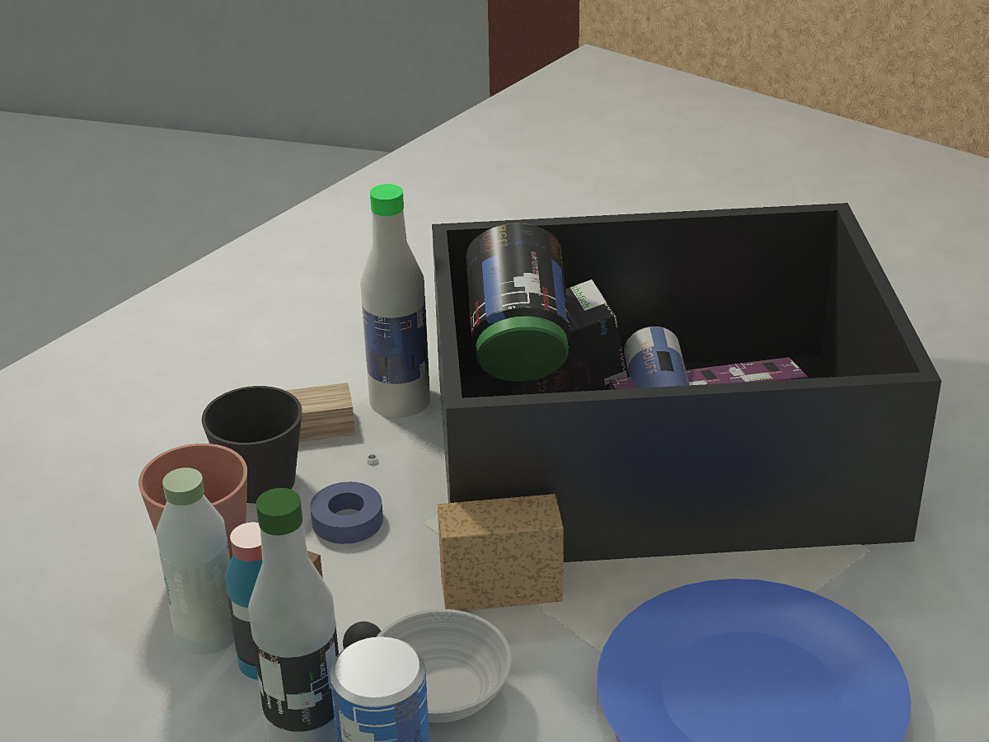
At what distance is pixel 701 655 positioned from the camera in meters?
1.268

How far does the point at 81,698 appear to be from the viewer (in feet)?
4.099

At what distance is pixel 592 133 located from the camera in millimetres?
2048

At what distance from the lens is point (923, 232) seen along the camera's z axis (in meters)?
1.823

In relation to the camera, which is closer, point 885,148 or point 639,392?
point 639,392

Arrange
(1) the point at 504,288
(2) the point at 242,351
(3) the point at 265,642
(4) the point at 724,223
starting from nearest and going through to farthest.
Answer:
(3) the point at 265,642 < (1) the point at 504,288 < (4) the point at 724,223 < (2) the point at 242,351

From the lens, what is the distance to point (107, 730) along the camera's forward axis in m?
1.221

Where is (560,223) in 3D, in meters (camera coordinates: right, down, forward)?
(0.062, -0.140, 1.512)

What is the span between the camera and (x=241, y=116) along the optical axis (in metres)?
3.984

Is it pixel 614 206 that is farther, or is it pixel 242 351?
pixel 614 206

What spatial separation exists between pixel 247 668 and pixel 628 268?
0.545 meters

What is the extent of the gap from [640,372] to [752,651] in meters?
0.311

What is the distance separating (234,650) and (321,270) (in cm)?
59.4

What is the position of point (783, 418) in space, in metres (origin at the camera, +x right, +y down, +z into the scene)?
(0.235, 0.039, 1.298)

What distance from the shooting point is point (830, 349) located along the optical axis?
1577 mm

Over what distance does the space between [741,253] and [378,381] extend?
37.1cm

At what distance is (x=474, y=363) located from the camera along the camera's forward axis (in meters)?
1.593
